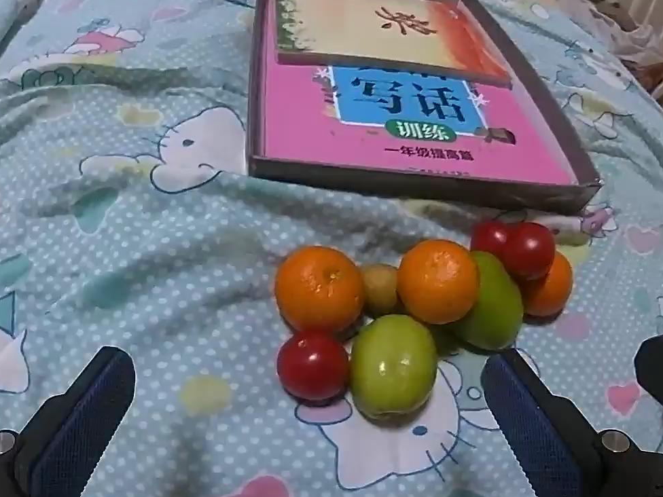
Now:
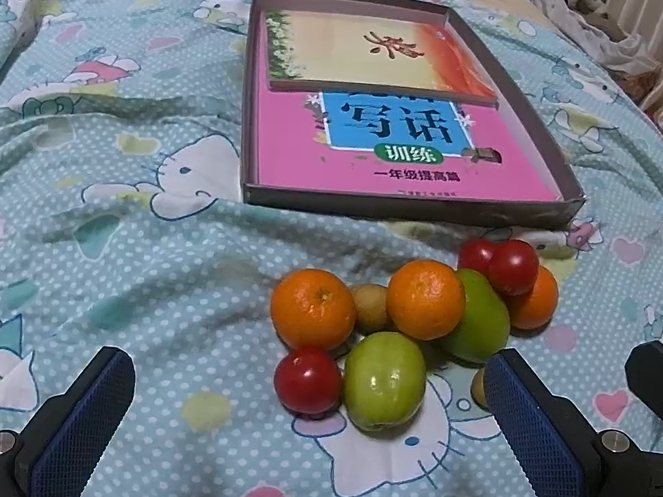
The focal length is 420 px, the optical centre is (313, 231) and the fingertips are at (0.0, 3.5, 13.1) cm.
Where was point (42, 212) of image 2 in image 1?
[38, 184]
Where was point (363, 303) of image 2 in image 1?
[373, 283]
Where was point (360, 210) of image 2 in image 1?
[370, 187]
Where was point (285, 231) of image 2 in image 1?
[292, 207]
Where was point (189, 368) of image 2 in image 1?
[188, 349]
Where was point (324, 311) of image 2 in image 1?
[332, 291]
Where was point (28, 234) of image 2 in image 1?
[24, 208]
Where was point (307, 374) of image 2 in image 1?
[312, 358]
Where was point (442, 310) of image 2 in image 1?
[456, 292]
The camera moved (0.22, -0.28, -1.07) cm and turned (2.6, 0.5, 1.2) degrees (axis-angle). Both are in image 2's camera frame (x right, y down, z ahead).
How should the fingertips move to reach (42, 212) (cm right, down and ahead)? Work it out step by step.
Same point in image 1: (38, 184)
Lens distortion: too large to triangulate
Depth ≈ 21.1 cm
Right of the camera ≈ -16.0 cm
Down from the camera ≈ -1.1 cm
From the fingertips = (right, down, depth) - fingertips = (-16.0, -1.1, 21.1) - (0.0, 3.5, 13.1) = (-16.0, -4.6, 8.0) cm
Between the fingers? no
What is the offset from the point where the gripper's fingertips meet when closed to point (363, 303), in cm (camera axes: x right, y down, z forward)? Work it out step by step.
Same point in image 1: (373, 283)
Lens distortion: small
Without the rotation = (373, 283) rotated by (-2.6, -0.5, -1.2) degrees = (371, 301)
Parallax in x = 371 - 363 = 8 px, too small to triangulate
Depth ≈ 20.8 cm
Right of the camera = (x - centre x) · depth / focal length = (363 - 313) · 20.8 / 420 = 2.5 cm
Down from the camera = (y - centre y) · depth / focal length = (303 - 231) · 20.8 / 420 = 3.6 cm
From the fingertips = (right, down, depth) - fingertips = (2.5, 3.6, 20.8) - (0.0, 3.5, 13.1) = (2.5, 0.1, 7.7) cm
Between the fingers? no
